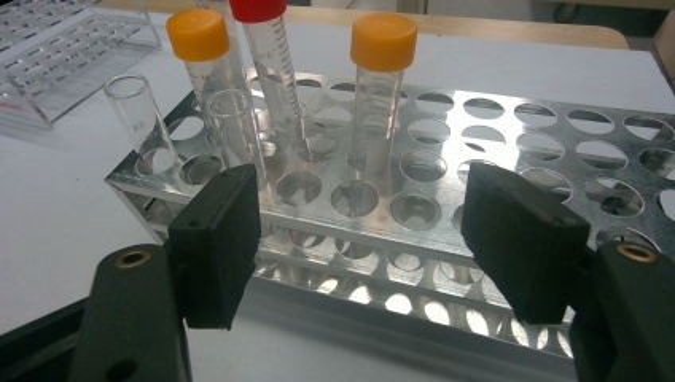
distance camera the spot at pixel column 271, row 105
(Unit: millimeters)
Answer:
161
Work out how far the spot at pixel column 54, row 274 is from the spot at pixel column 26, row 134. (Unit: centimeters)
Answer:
17.1
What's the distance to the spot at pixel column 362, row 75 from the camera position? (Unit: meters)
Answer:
0.118
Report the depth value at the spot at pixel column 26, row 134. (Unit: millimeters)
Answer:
300
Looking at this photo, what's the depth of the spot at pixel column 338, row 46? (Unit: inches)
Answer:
14.7
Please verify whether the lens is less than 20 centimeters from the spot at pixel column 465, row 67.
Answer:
no
